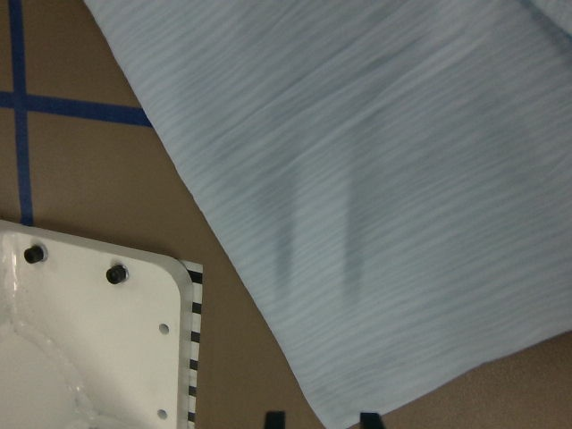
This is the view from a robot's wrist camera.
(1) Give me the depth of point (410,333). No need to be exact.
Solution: Close to 21 cm.
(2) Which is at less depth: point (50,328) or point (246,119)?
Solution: Closer: point (246,119)
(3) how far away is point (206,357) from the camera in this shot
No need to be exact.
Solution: I'd say 25 cm.
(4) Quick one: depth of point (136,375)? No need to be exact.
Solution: 27 cm from the camera.
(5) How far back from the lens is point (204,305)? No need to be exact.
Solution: Roughly 25 cm from the viewpoint.
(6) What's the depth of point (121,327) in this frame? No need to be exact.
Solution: Estimated at 26 cm.
